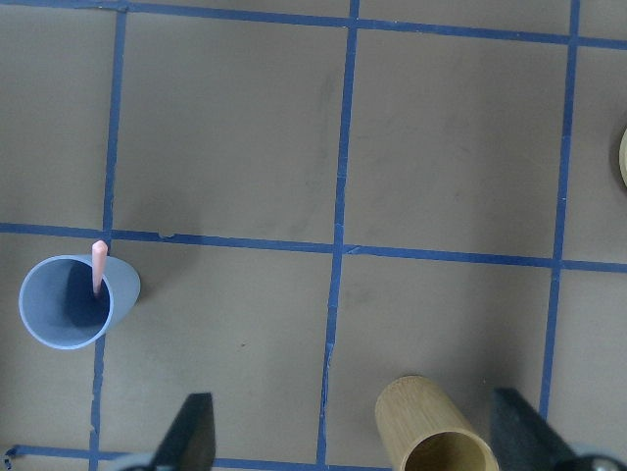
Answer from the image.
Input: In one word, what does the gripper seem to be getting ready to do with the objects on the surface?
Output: Grasping
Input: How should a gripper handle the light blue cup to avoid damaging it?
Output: Grip it gently by its side or rim so that it isn't squeezed out of shape.
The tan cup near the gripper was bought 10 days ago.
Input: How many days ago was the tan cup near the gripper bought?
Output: The tan cup was bought 10 days ago.
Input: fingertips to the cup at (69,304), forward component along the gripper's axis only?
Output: 276 mm.
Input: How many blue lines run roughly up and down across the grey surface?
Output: Three blue lines run roughly up and down.
